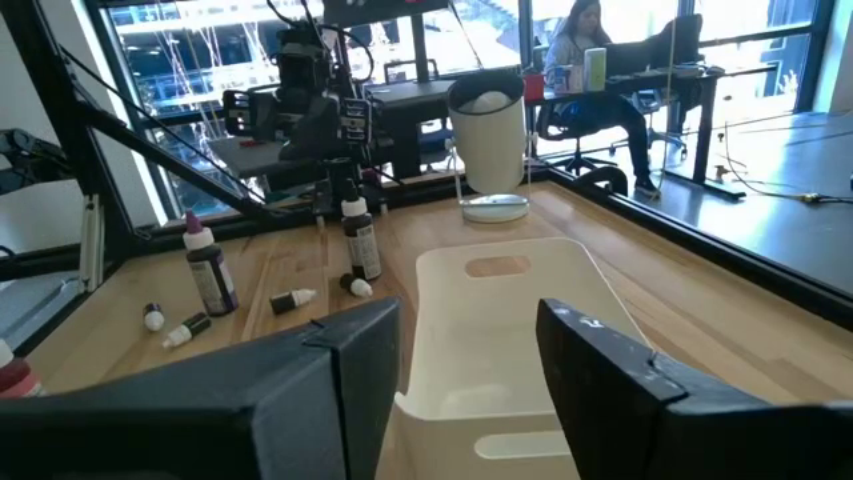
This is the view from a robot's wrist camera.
Query: wrist camera vertical offset from the gripper's centerline to the white rounded-square tray seen at column 519, row 332
No need to be exact. Answer in a sentence.
Result: Shift 15 cm down to line up.
Query: How far should I advance the hand so its fingertips are level with the white rounded-square tray seen at column 519, row 332? No need to be exact. Tell me briefly.
Result: 23 cm forward.
Query: Lateral offset, tool tip to the white rounded-square tray seen at column 519, row 332? No need to be exact. Tell me briefly.
Result: Looks like 6 cm to the right.
